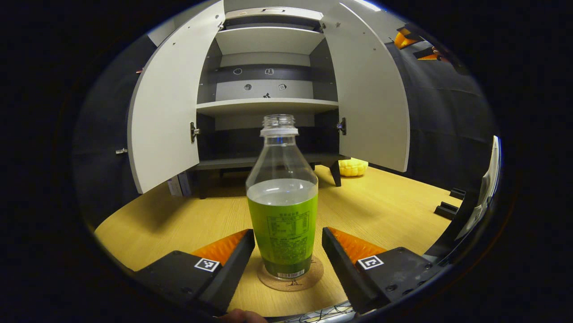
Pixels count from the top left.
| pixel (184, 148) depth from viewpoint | 28.6 cm |
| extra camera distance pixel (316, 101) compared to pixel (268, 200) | 29.0 cm |
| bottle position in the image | (282, 211) |
